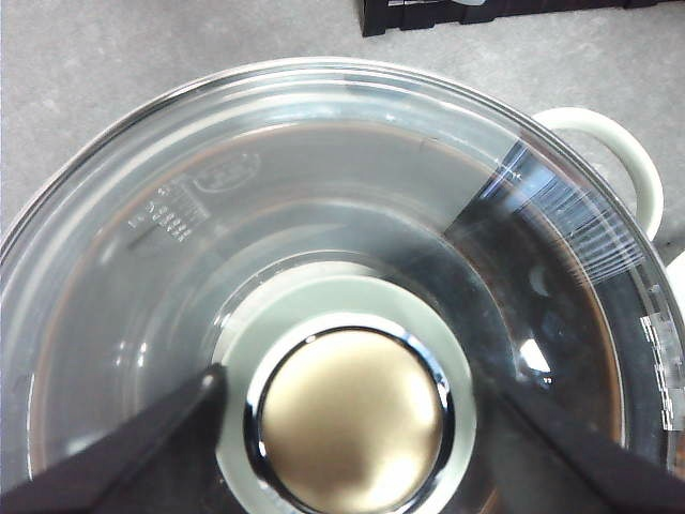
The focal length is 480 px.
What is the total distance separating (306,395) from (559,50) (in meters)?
0.338

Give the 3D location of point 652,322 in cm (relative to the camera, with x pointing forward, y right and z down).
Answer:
(17.5, 10.6, 2.4)

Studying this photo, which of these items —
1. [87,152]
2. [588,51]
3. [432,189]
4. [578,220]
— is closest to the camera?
[87,152]

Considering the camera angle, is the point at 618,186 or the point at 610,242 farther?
the point at 618,186

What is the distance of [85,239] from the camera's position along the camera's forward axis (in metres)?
0.173

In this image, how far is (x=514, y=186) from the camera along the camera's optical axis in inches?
7.54

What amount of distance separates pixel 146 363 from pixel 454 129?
16.4 cm

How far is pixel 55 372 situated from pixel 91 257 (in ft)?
0.142

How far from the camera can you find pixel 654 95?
0.345m

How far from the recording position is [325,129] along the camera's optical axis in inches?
7.44

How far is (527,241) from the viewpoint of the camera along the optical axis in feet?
0.669

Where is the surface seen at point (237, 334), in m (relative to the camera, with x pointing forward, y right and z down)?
(0.125, -0.031, 0.020)

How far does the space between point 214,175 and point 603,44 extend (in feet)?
1.006

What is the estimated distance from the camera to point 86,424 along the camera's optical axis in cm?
18.8

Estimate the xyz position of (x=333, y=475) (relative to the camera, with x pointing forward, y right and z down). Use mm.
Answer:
(101, -5, 46)

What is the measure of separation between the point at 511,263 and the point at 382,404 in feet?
0.453

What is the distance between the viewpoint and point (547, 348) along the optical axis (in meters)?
0.220

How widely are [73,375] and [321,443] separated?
12.8cm

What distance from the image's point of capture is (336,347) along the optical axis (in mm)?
106

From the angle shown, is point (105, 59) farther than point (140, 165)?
Yes

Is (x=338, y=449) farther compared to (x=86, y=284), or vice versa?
(x=86, y=284)

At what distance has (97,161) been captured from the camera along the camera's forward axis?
0.164 meters

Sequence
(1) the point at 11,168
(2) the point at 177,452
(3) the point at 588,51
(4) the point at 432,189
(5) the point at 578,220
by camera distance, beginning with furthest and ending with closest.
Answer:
(3) the point at 588,51 > (1) the point at 11,168 > (4) the point at 432,189 > (5) the point at 578,220 > (2) the point at 177,452
